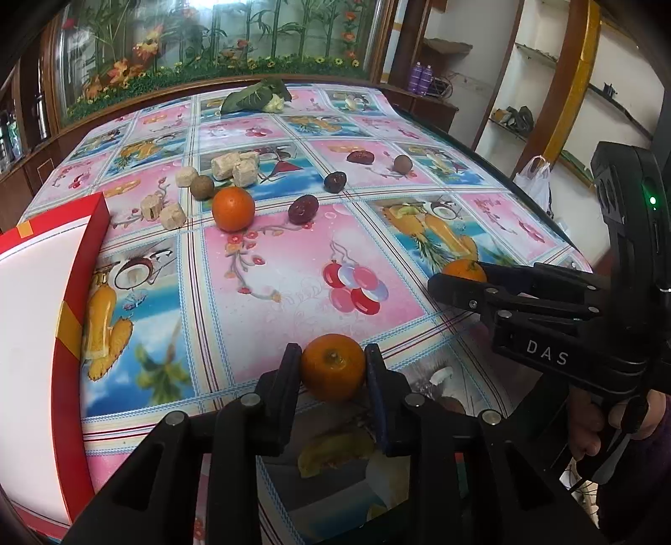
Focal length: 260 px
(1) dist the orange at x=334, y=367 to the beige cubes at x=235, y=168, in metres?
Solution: Around 0.196 m.
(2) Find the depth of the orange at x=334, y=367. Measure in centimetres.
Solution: Around 10.1 cm.
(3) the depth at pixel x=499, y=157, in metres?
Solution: Around 1.128 m.
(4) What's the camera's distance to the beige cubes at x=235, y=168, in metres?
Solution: Around 0.207 m.
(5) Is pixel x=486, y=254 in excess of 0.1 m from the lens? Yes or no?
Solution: Yes.
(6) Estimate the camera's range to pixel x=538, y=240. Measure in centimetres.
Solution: Around 26.1 cm.
